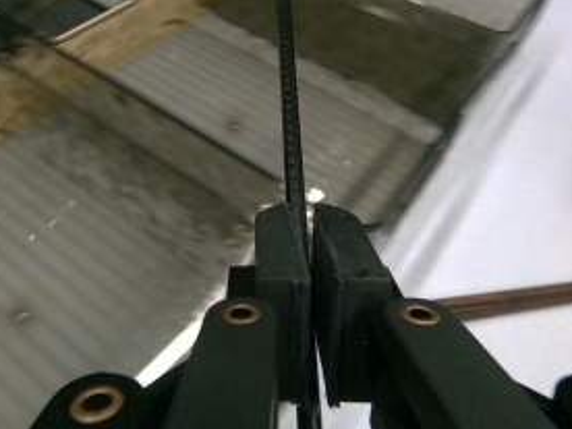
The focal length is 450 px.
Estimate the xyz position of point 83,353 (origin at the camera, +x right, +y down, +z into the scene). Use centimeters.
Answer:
(-9.7, 6.7, 21.0)

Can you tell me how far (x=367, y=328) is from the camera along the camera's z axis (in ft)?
0.254

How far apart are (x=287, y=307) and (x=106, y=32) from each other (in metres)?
0.323

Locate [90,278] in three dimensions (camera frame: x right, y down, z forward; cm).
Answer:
(-10.4, 3.4, 23.2)

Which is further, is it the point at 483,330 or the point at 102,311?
the point at 483,330

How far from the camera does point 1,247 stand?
0.778ft

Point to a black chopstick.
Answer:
[291,98]

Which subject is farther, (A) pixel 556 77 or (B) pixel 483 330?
(A) pixel 556 77

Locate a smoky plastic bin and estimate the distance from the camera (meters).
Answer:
(11, 266), 0.231 meters

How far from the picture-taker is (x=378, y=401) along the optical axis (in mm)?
76

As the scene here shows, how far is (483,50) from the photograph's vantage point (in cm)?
27.7

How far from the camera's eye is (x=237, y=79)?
1.121ft

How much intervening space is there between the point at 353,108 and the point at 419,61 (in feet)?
0.182

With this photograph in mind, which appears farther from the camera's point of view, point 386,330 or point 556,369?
point 556,369

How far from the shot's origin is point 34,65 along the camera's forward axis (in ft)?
0.796

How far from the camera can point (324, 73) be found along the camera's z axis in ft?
1.146

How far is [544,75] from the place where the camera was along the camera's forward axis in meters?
0.385

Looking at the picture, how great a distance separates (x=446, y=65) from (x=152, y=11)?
229 mm

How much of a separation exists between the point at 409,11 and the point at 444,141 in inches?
3.39
